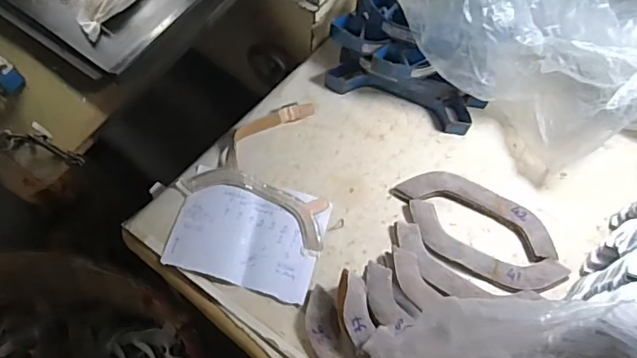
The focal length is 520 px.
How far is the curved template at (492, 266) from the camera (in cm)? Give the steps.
Endpoints: (406, 206), (565, 280)
Actual size ~ 24.0 cm
Apparent size = sqrt((565 - 406)**2 + (280 - 206)**2) = 175 px
Distance = focal length * actual size / apparent size = 520 * 24.0 / 175 = 71.3 cm
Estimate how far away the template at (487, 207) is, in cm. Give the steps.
Endpoints: (398, 183), (558, 258)
Actual size ~ 24.9 cm
Apparent size = sqrt((558 - 398)**2 + (258 - 183)**2) = 177 px
Distance = focal length * actual size / apparent size = 520 * 24.9 / 177 = 73.2 cm
